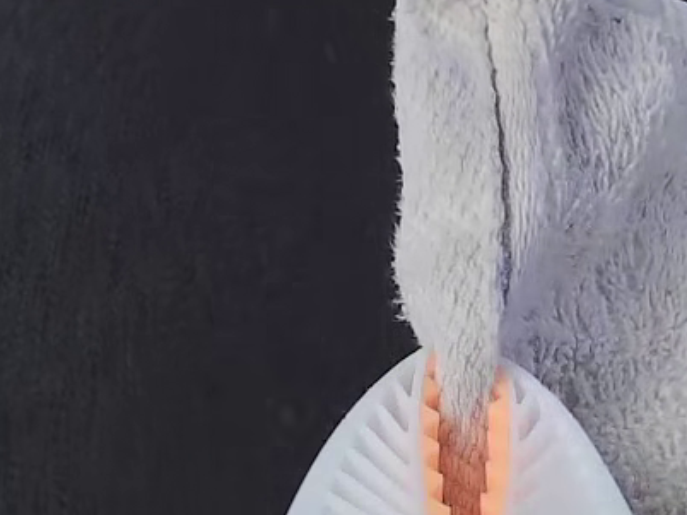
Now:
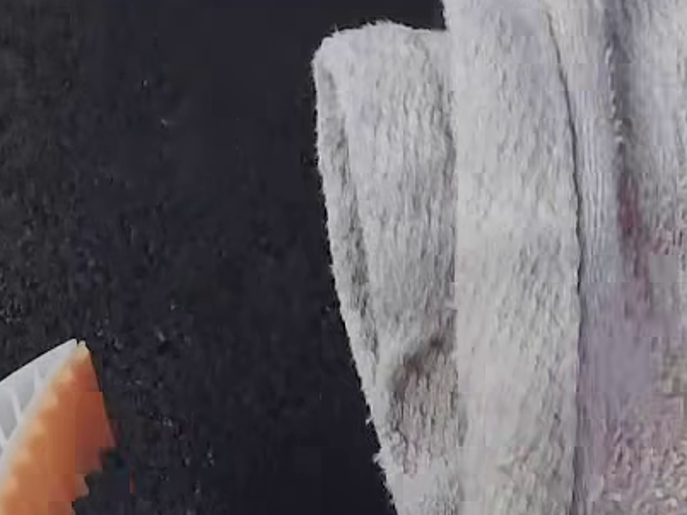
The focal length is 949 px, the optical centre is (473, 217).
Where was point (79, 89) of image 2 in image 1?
out of view
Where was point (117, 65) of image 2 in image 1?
out of view
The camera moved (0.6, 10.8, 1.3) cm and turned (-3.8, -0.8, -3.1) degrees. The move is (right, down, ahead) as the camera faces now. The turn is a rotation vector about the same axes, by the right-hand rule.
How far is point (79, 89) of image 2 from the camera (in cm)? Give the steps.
In image 1: out of view, so can't triangulate
Estimated depth ≈ 15.3 cm
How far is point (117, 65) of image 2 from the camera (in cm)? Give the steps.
In image 1: out of view, so can't triangulate
Estimated depth ≈ 15.5 cm
